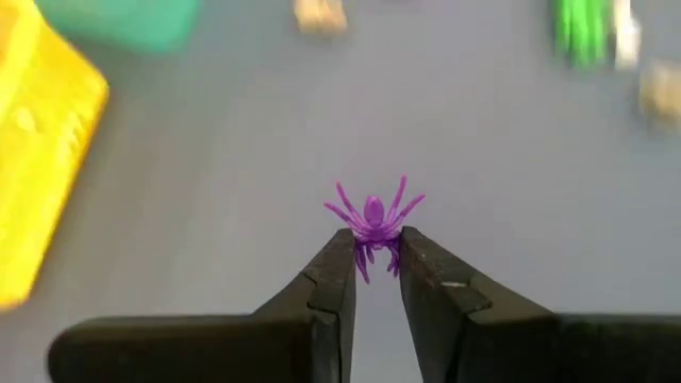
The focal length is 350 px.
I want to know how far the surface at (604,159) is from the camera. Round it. 16 cm
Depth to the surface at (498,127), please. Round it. 17 cm
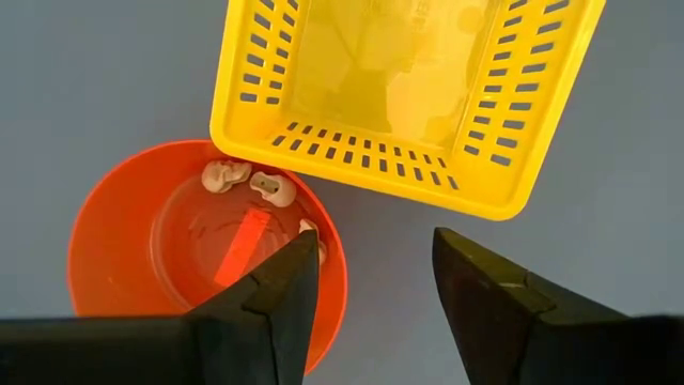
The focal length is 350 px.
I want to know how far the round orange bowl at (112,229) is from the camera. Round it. 16 cm
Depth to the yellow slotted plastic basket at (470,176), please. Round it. 15 cm
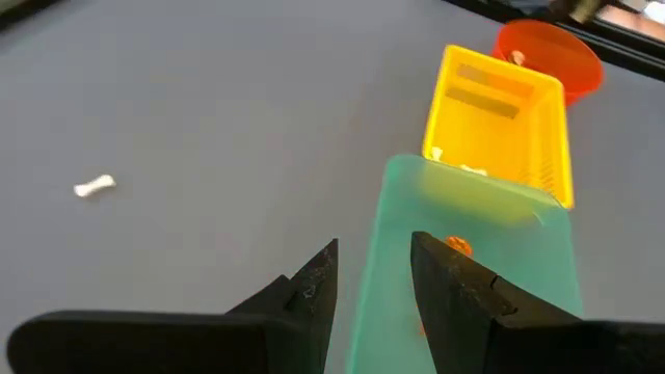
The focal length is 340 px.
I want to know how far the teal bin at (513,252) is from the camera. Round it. 26 cm
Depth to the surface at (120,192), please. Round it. 26 cm
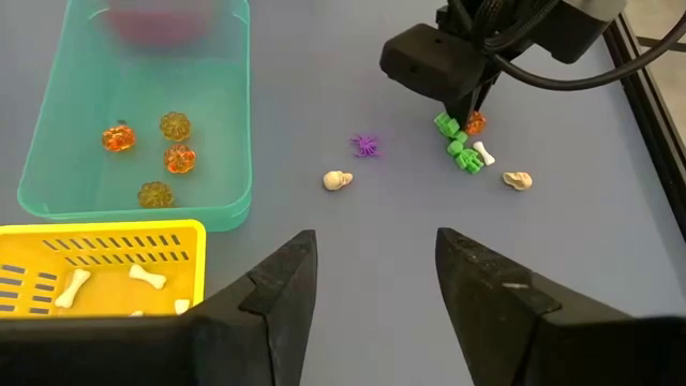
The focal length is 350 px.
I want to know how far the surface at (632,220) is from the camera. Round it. 32 cm
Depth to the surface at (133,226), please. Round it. 20 cm
